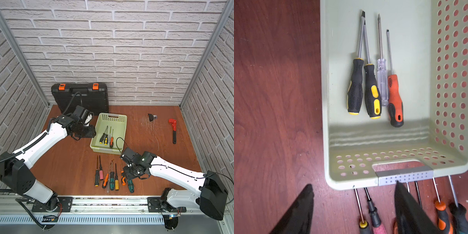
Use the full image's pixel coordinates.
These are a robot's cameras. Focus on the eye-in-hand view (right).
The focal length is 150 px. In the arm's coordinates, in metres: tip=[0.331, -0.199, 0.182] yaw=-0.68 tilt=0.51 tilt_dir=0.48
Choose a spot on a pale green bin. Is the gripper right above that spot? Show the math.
Pale green bin: at (452, 68)
Going straight down, the gripper lands at: (335, 131)
Error right in the image ~ 0.188 m
Error up in the image ~ 0.098 m
Image right, in the arm's axes = (cos(yaw), sin(yaw)) = (cos(-0.68), sin(-0.68)) = (0.778, -0.629)
Image up, in the arm's axes = (-sin(yaw), cos(yaw)) = (0.629, 0.778)
Move = error right * image right + error up * image up = 0.188 * (0.778, -0.629) + 0.098 * (0.629, 0.778) = (0.208, -0.042) m
New position = tip + move = (0.331, -0.199) + (0.208, -0.042) = (0.539, -0.241) m
Length of the move = sqrt(0.208**2 + (-0.042)**2) = 0.212 m
Lined up (within 0.02 m)? 0.212 >= 0.02, so no
